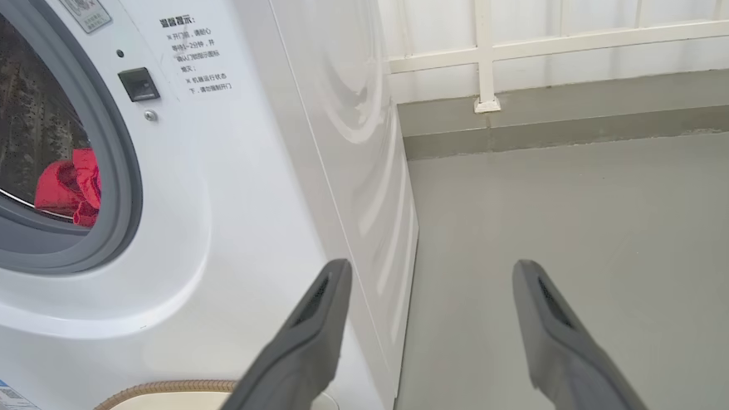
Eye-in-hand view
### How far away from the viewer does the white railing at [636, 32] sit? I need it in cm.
approximately 107.7 cm

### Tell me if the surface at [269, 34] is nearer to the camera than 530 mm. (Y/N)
Y

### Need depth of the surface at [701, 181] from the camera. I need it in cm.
approximately 83.7 cm

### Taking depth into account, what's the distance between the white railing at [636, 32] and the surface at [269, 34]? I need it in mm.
approximately 1187 mm

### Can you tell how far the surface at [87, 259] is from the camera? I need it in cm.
approximately 45.4 cm

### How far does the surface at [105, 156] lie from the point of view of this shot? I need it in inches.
approximately 14.6 in

